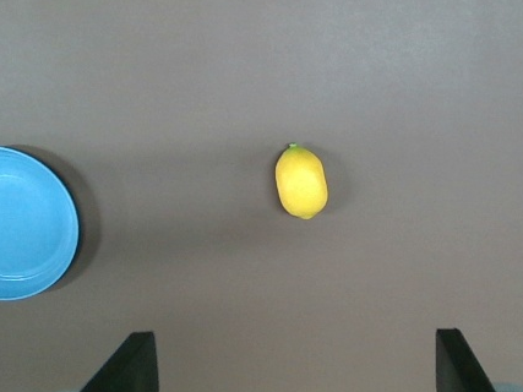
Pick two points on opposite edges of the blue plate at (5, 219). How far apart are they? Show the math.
Actual span ≈ 19.9 cm
Opposite edges: (6, 148), (6, 299)
Apparent span = 299 - 148 = 151 px
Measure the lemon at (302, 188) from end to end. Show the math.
Actual span ≈ 9.3 cm
Opposite edges: (293, 143), (308, 219)
Apparent span = sqrt((308 - 293)^2 + (219 - 143)^2) = 77 px
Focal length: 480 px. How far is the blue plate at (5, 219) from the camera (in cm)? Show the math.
Distance = focal length * actual span / apparent span = 480 * 19.9 / 151 = 63.3 cm
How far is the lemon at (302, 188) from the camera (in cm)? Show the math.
Distance = focal length * actual span / apparent span = 480 * 9.3 / 77 = 58.0 cm
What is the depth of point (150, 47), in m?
0.577
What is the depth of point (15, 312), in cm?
63.3
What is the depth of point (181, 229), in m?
0.617
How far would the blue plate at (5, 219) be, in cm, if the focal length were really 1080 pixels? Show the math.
Distance = focal length * actual span / apparent span = 1080 * 19.9 / 151 = 142.3 cm
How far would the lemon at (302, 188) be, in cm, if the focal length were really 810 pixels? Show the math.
Distance = focal length * actual span / apparent span = 810 * 9.3 / 77 = 97.8 cm
